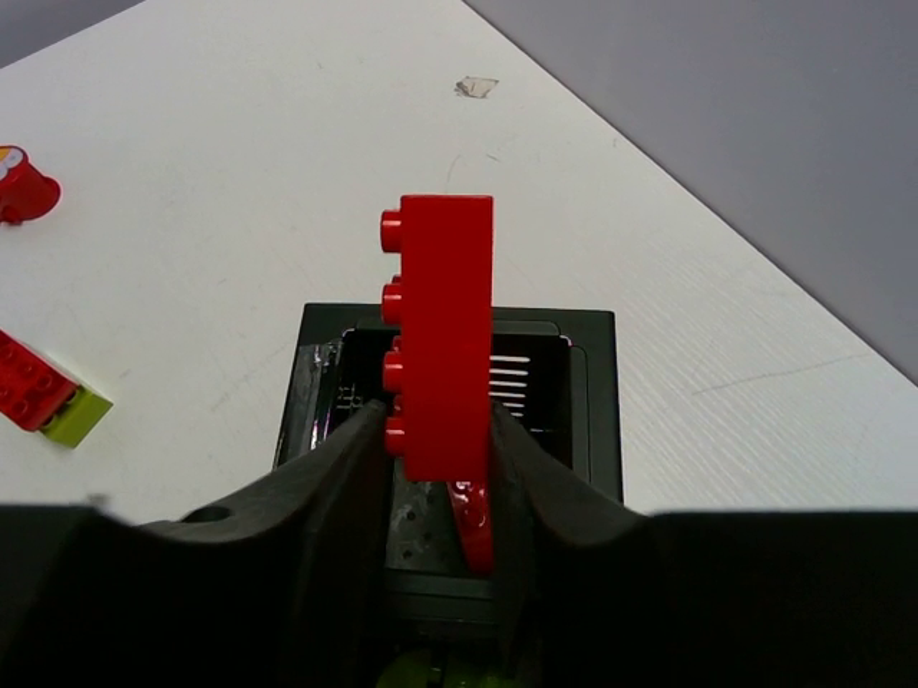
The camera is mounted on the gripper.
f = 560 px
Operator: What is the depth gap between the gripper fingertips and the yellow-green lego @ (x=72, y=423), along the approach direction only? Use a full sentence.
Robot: Measured along the approach axis, the fingertips are short of the yellow-green lego @ (x=72, y=423) by 8.0 cm.
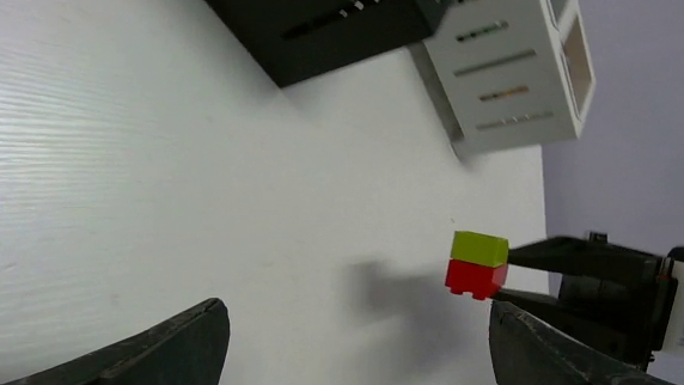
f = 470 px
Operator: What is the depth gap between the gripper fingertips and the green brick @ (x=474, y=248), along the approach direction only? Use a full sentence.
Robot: Measured along the approach axis, the fingertips are short of the green brick @ (x=474, y=248) by 12.8 cm.
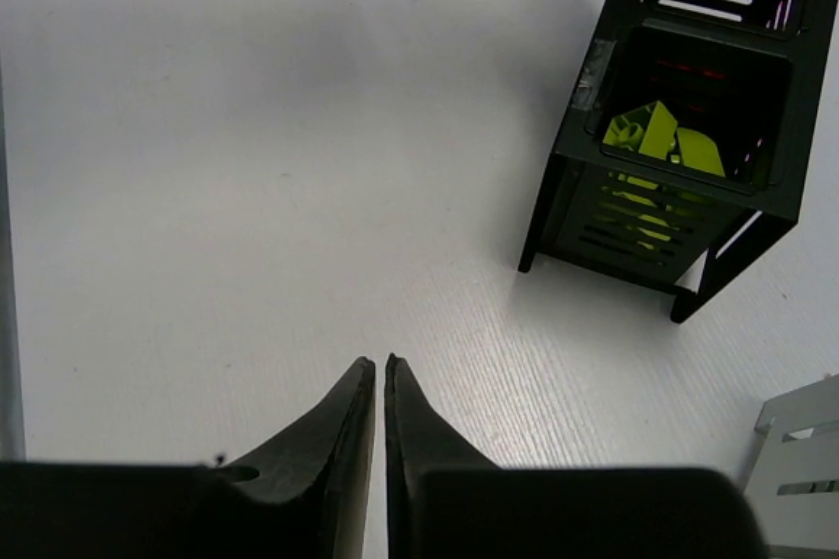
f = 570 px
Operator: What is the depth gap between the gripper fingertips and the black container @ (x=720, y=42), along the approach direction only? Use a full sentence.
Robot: Measured along the approach axis, the fingertips are short of the black container @ (x=720, y=42) by 18.9 cm.
